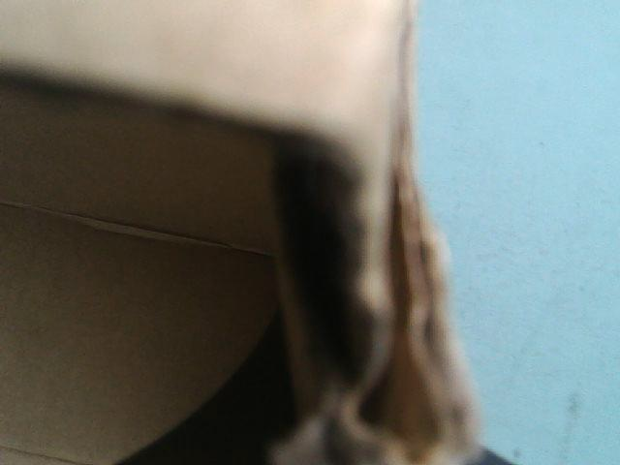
Could you estimate how far the spot at x=170, y=310 is from the camera? Roughly is fine.
=> 0.22 meters.
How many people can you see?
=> None
what is distance between the point at x=146, y=292 and the spot at x=581, y=311
Roughly is fine.
=> 0.22 meters.
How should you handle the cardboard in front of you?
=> Grip it gently, away from the ragged, worn edge, so it doesn't crush or tear further.
is the spot at x=417, y=58 more distant from the lens than the spot at x=581, y=311
=> Yes.
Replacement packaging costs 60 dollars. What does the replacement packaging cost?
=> 60 dollars
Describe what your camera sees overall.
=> A brown cardboard object, apparently a box, fills the left and middle of the view, with a dark, shadowy interior and a blurry, ragged edge close to the camera. To the right is a plain light blue surface with a few faint marks.
What's the range from the camera to the point at x=146, y=292? Roughly is fine.
=> 0.23 meters.
